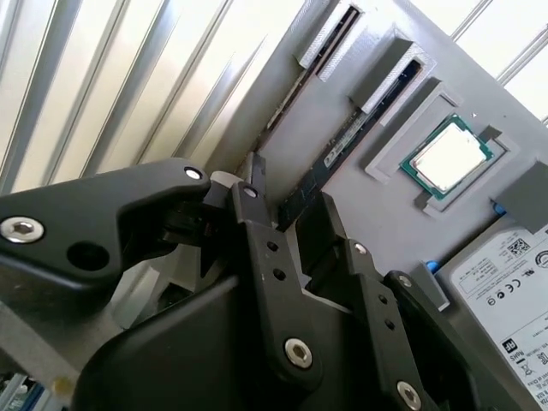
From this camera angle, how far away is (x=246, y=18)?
0.531 ft

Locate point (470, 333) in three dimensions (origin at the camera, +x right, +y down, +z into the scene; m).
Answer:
(0.114, 0.074, 0.194)

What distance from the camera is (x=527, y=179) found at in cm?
19.6

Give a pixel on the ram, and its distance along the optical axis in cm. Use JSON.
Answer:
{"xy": [360, 128], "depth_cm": 16.6}

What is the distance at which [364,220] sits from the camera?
0.707 ft

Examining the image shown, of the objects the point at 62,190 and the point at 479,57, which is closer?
the point at 62,190

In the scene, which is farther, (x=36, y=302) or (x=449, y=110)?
(x=449, y=110)

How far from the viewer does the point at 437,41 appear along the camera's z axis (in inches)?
6.43

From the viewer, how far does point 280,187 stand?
20.2 centimetres

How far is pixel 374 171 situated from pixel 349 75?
0.053 meters

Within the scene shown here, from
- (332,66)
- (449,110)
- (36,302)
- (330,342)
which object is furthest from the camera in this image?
(449,110)

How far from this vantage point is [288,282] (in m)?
0.081

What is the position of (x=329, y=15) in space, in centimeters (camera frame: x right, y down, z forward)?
(2.3, -7.9, 14.0)

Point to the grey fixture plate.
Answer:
[342,215]

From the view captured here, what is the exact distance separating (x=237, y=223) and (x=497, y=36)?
167 millimetres

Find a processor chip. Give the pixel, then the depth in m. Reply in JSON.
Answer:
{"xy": [449, 157], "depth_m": 0.182}

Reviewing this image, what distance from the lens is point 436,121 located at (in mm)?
175

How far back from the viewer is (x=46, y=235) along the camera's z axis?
0.202ft

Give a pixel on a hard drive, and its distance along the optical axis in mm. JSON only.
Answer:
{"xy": [505, 274], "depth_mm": 192}

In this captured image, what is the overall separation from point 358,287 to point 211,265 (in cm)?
4.5

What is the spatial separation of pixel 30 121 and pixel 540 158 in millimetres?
291
